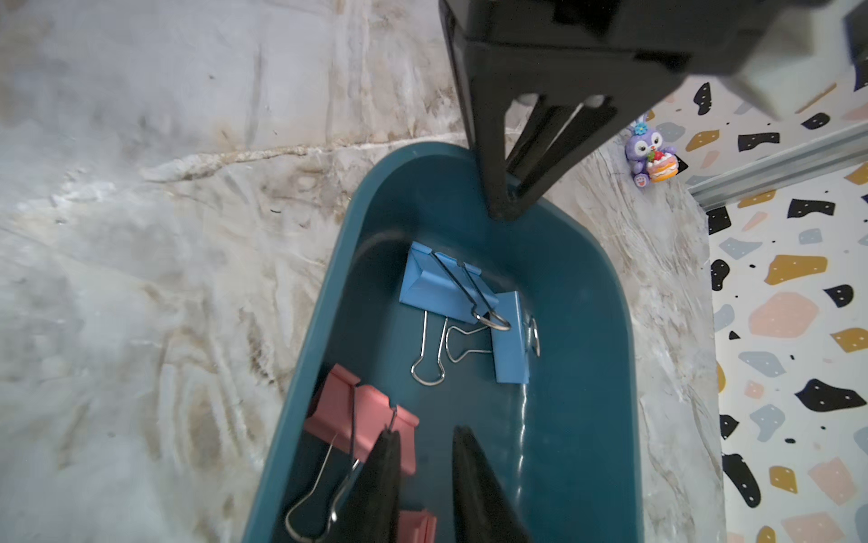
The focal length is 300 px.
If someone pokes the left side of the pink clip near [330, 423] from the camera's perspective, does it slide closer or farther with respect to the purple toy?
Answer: closer
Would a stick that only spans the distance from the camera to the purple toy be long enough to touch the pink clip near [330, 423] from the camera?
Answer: yes
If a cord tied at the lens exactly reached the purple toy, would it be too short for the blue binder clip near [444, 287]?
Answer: no
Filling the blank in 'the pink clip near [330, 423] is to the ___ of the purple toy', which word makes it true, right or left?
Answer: left
